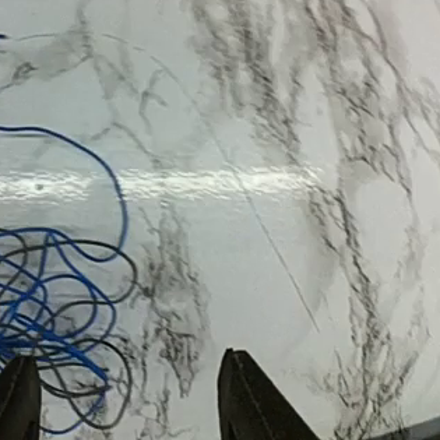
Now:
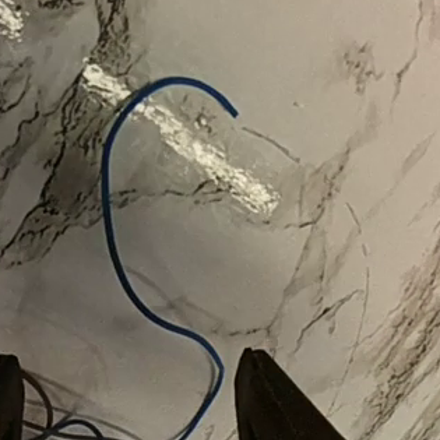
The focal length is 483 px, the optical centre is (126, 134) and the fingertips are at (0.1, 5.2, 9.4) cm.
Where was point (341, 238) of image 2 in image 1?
[114, 52]
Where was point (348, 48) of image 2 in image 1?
out of view
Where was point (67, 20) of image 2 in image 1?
out of view
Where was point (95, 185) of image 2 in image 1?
out of view
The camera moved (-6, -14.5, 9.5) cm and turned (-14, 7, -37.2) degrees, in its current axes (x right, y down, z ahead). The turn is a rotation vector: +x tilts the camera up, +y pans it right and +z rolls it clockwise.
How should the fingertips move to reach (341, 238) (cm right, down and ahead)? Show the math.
In image 1: (114, 52)
Lens distortion: significant, but it mostly cancels in the depth
Corrected for the turn = (114, 52) rotated by (14, -7, 37.2) degrees = (151, -78)
Parallax in y = -78 - 238 = -316 px
Pixels from centre = -78 - 134 = -212 px
Depth = (focal length * move down - pixels from centre * move ahead) / parallax = (483 * (-14.5) - (-212) * 9.5) / (-316) = (-7003.5 - (-2014)) / (-316) = -4989.5 / (-316) = 15.8 cm
Right of the camera ≈ 7.7 cm
Down from the camera ≈ 3.7 cm
Offset = (right, down, depth) - fingertips = (7.7, 3.7, 15.8) - (0.1, 5.2, 9.4) = (7.6, -1.5, 6.4) cm
Between the fingers? no
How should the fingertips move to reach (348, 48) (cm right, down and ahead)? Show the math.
In image 1: out of view, so can't triangulate
Estimated depth ≈ 13.8 cm
Right of the camera ≈ 6.9 cm
Down from the camera ≈ -2.7 cm
Offset = (right, down, depth) - fingertips = (6.9, -2.7, 13.8) - (0.1, 5.2, 9.4) = (6.8, -7.9, 4.4) cm
Between the fingers? no
